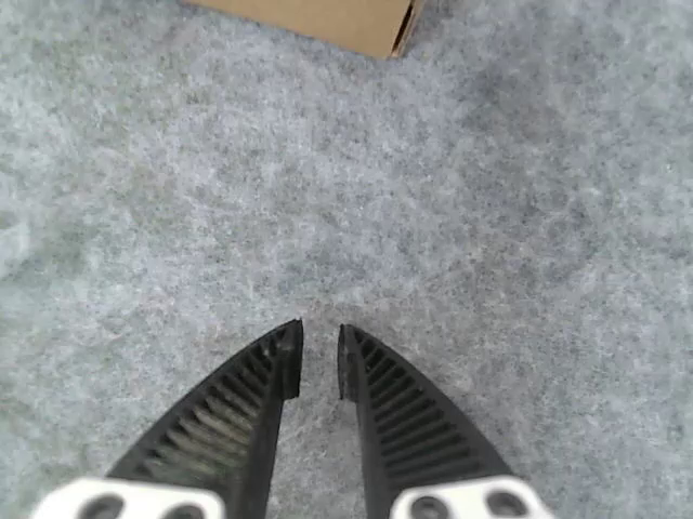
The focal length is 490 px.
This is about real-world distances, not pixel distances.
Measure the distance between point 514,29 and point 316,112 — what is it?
0.220ft

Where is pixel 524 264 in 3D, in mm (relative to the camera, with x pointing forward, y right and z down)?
(145, 50, 1)

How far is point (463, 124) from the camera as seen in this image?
0.147 metres

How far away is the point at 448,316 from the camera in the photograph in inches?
5.57

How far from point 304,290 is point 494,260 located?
56 mm

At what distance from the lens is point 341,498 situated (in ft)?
0.442

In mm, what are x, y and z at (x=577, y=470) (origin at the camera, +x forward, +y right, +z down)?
(142, 64, 61)

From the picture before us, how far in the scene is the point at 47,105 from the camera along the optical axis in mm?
137

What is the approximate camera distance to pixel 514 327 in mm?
143

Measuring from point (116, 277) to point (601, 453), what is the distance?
0.483ft

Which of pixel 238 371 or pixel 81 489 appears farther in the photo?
pixel 238 371

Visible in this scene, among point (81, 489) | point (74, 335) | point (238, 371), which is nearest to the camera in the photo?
point (81, 489)

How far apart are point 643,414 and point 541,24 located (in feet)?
0.403

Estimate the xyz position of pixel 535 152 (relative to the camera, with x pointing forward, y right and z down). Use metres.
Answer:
(0.148, 0.054, -0.033)

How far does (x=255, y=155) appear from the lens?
141 mm

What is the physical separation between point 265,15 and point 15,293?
0.103m

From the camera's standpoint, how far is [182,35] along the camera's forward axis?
0.142 metres

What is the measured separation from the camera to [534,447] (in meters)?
0.141

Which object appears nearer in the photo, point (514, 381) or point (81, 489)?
point (81, 489)

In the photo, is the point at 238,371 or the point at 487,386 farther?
the point at 487,386

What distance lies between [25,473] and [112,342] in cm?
4.0

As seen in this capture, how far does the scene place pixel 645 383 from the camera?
0.146 m

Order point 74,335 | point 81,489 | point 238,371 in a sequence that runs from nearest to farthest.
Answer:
point 81,489
point 238,371
point 74,335
